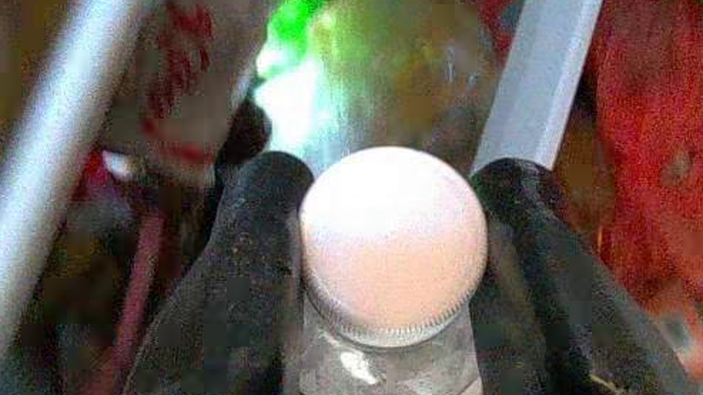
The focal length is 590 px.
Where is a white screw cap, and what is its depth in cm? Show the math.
Pixel: (392, 221)
Endpoints: (389, 147), (401, 346)
Apparent size = √((401 - 389)² + (346 - 147)²) = 199 px
Physical size ≈ 2.9 cm
Depth = focal length × physical size / apparent size = 590 × 2.9 / 199 = 8.6 cm
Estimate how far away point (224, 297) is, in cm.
6.4
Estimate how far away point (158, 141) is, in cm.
42.6
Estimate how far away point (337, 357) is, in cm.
9.5
